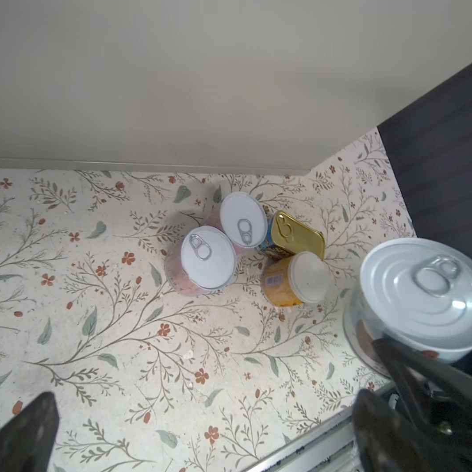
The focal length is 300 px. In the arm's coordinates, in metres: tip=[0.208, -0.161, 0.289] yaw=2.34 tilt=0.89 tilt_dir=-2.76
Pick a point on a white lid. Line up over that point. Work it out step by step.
White lid: at (208, 254)
Where the gripper would land: (94, 368)
Gap right in the image ~ 0.111 m
Gap up in the image ~ 0.119 m
Image right, in the arm's axes = (cos(yaw), sin(yaw)) = (cos(2.34), sin(2.34)) = (-0.696, 0.718)
Image up, in the arm's axes = (-sin(yaw), cos(yaw)) = (-0.718, -0.696)
Move = gap right * image right + gap up * image up = 0.111 * (-0.696, 0.718) + 0.119 * (-0.718, -0.696) = (-0.163, -0.003) m
New position = tip + move = (0.208, -0.161) + (-0.163, -0.003) = (0.045, -0.164) m
Distance to move = sqrt((-0.163)**2 + (-0.003)**2) = 0.163 m
Lined up already (within 0.02 m)? 0.163 >= 0.02, so no
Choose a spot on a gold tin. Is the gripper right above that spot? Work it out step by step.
Gold tin: at (290, 238)
Where the gripper would land: (94, 368)
Gap right in the image ~ 0.253 m
Gap up in the image ~ 0.163 m
Image right, in the arm's axes = (cos(yaw), sin(yaw)) = (cos(2.34), sin(2.34)) = (-0.696, 0.718)
Image up, in the arm's axes = (-sin(yaw), cos(yaw)) = (-0.718, -0.696)
Move = gap right * image right + gap up * image up = 0.253 * (-0.696, 0.718) + 0.163 * (-0.718, -0.696) = (-0.293, 0.068) m
New position = tip + move = (0.208, -0.161) + (-0.293, 0.068) = (-0.085, -0.093) m
Distance to move = sqrt((-0.293)**2 + 0.068**2) = 0.301 m
Lined up (within 0.02 m)? 0.301 >= 0.02, so no
